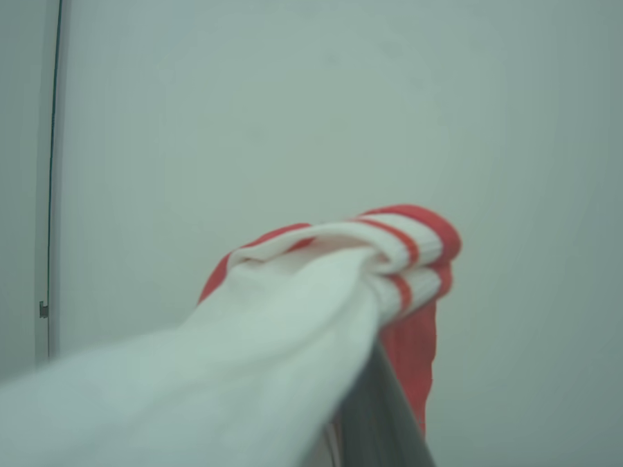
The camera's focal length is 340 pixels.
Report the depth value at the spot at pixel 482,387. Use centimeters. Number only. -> 50.3
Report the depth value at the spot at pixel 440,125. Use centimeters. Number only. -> 53.1
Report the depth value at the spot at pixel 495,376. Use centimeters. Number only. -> 49.9
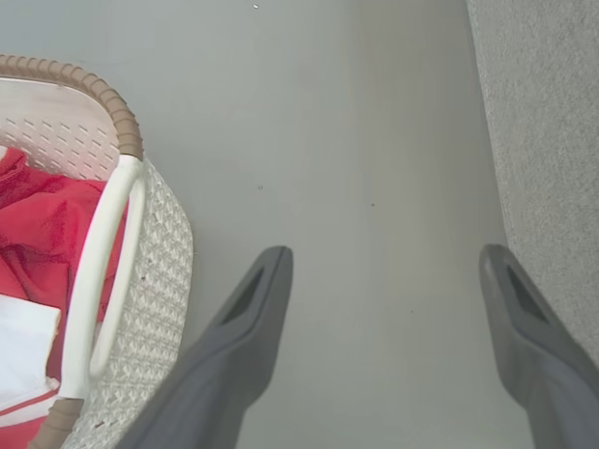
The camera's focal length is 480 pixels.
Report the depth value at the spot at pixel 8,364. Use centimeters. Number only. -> 30.1
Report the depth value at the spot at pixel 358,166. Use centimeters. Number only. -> 38.7
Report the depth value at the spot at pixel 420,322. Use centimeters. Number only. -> 33.4
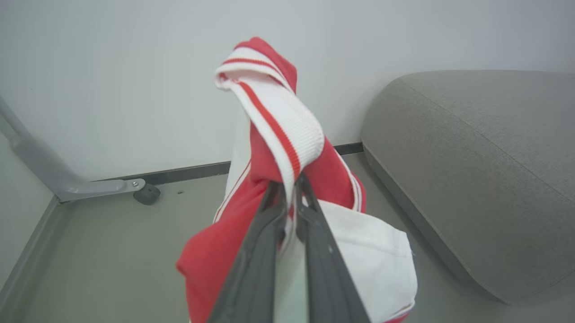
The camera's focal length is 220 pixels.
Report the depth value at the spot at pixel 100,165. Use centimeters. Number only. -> 55.2
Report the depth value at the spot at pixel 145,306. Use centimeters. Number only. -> 41.3
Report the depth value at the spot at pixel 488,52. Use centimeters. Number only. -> 63.8
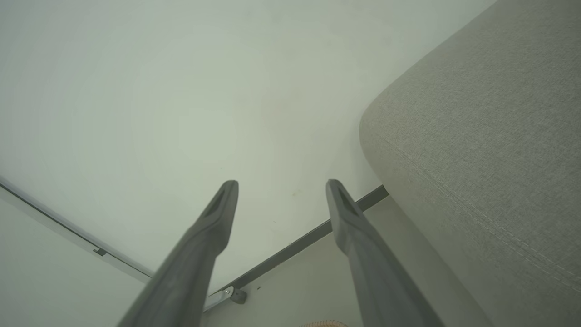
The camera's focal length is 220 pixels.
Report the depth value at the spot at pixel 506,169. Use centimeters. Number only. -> 19.8
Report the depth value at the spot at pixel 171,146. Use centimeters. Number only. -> 57.5
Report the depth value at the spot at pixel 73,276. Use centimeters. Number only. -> 62.2
